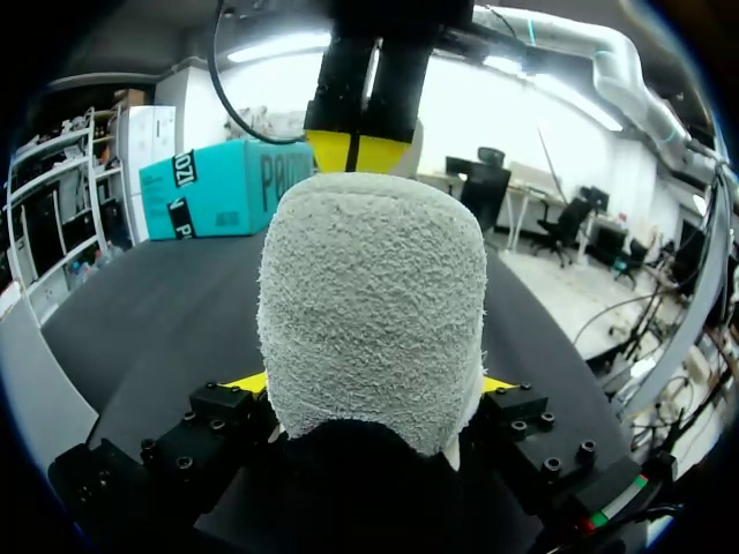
1. At what distance from the camera does the surface at column 237, row 178 appear?
1) 0.5 m
2) 0.3 m
2
2. Quick sanity check: the surface at column 183, row 165 more than 0.5 m out from the camera?
1) Yes
2) No
2
3. Tell me how far into the scene the surface at column 277, row 98 sits, measured from the camera.
1) 1.4 m
2) 2.4 m
2
4. What's the camera depth reading for the surface at column 572, row 196?
1) 2.7 m
2) 1.8 m
1
5. Range to the surface at column 274, row 110?
1) 1.4 m
2) 2.4 m
2
6. Checking: how far is the surface at column 440, row 102 from my camera right now?
1) 4.1 m
2) 2.4 m
3) 1.4 m
2
7. Estimate the distance that separates the surface at column 440, row 102 and the surface at column 274, row 110.
1) 2.2 m
2) 3.2 m
1
8. What's the as-the-crow-flies distance from the surface at column 572, row 196 to the surface at column 195, row 337?
1) 2.6 m
2) 4.4 m
2
